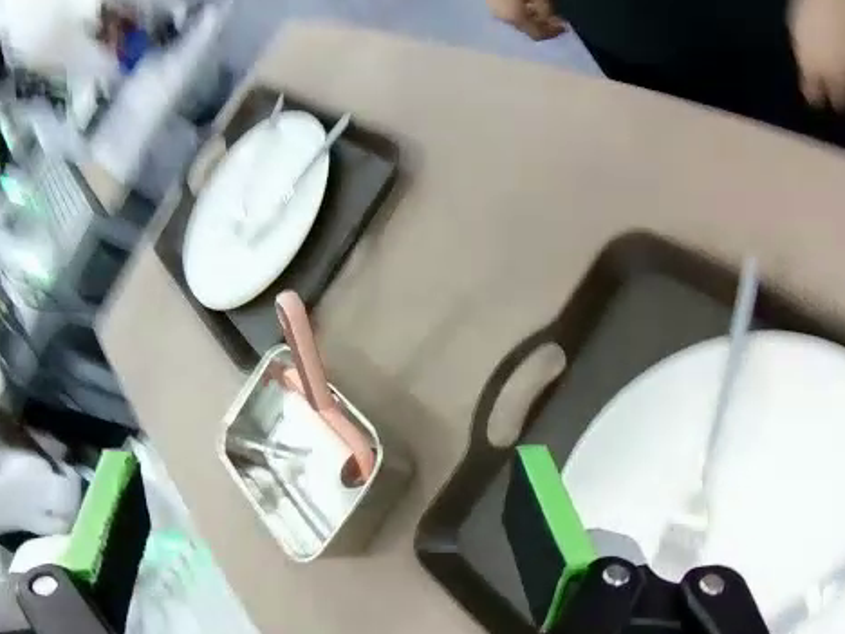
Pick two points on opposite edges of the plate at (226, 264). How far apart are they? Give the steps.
True size ≈ 26.6 cm
Opposite edges: (200, 301), (313, 116)
Size in pixels = sqrt((313 - 200)^2 + (301 - 116)^2) = 217 px
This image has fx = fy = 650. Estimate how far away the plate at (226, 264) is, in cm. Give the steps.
Distance from the camera = focal length * true size / size in pixels = 650 * 26.6 / 217 = 79.7 cm
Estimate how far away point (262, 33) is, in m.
3.281
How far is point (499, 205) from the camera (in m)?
0.552
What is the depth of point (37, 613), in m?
0.081
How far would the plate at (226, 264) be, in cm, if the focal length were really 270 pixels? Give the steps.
Distance from the camera = focal length * true size / size in pixels = 270 * 26.6 / 217 = 33.1 cm
